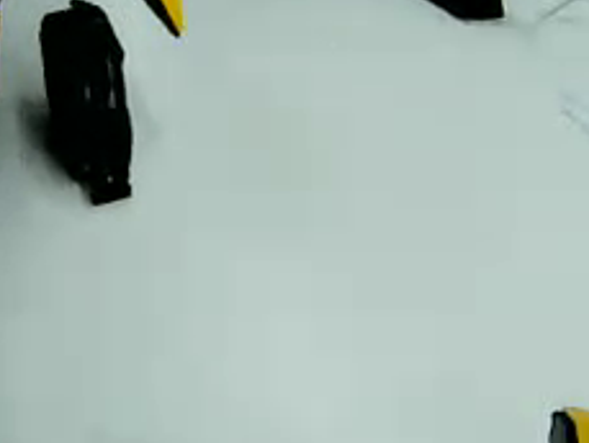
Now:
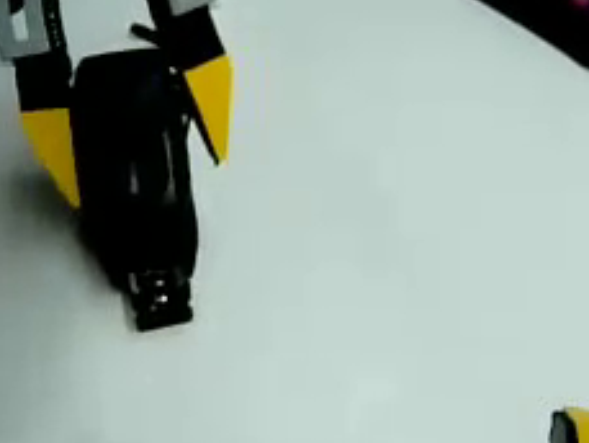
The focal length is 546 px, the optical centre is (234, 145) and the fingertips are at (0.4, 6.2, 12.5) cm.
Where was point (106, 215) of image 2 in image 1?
[67, 121]
